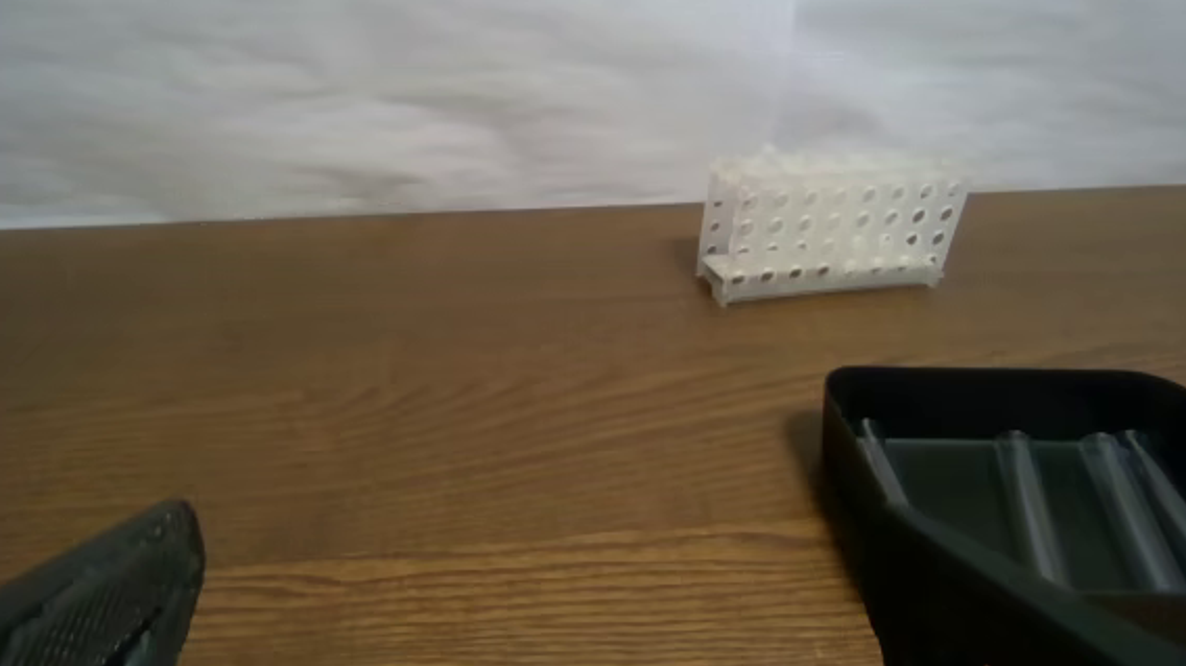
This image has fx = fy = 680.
| the rack at (832, 230) width | 10.0 centimetres. |
| depth to the rack at (832, 230) | 47.2 centimetres. |
| the tray at (855, 464) z-depth | 29.8 centimetres. |
| the rack at (832, 230) estimated length | 18.5 centimetres. |
